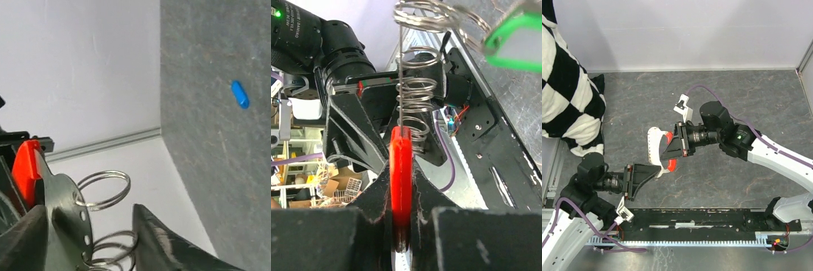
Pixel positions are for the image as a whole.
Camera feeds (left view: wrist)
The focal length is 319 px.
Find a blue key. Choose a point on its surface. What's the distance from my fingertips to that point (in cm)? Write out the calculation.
Where the fingertips would meet: at (90, 211), depth: about 14.9 cm
Blue key: at (239, 94), depth: about 47.0 cm
Ahead = object depth - fingertip depth = 47.0 - 14.9 = 32.1 cm
Right of the fingertips: about 21.8 cm
Down from the fingertips: about -13.3 cm
Distance = sqrt(ahead^2 + right^2 + down^2) = sqrt(32.1^2 + 21.8^2 + (-13.3)^2) = 41.0 cm
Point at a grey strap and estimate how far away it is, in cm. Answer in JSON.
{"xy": [60, 215], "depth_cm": 14.1}
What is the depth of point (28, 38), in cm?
78.5
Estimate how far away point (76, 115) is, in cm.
99.3
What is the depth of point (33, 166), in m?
0.166
